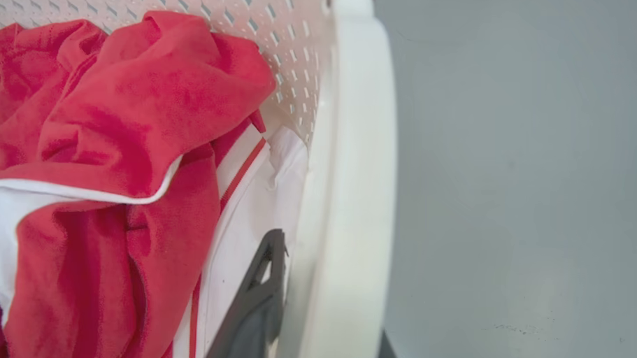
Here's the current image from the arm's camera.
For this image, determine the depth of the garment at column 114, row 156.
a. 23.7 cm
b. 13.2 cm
b
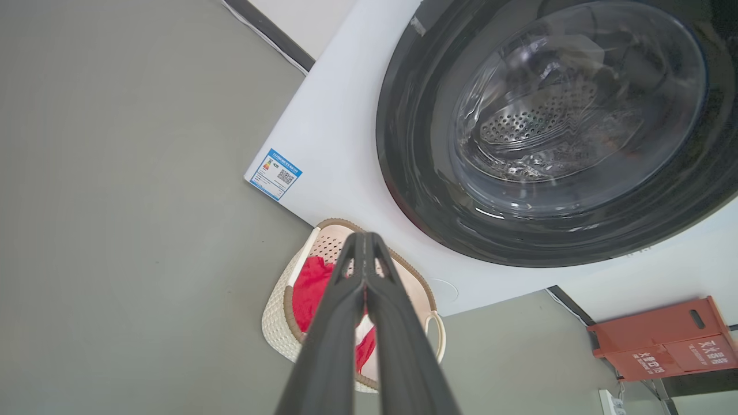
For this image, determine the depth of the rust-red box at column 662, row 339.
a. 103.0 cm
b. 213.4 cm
a
